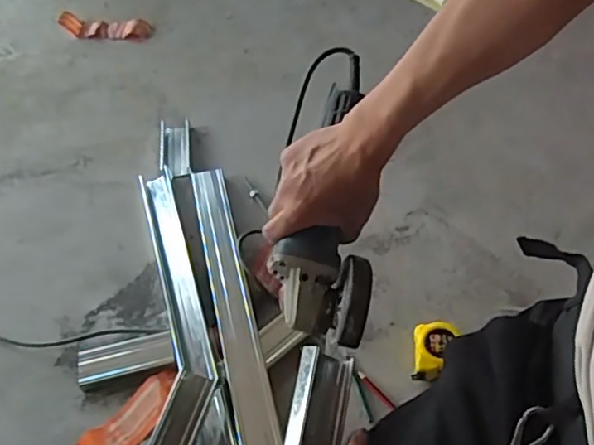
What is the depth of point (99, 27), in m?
1.21
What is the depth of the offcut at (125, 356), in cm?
79.3
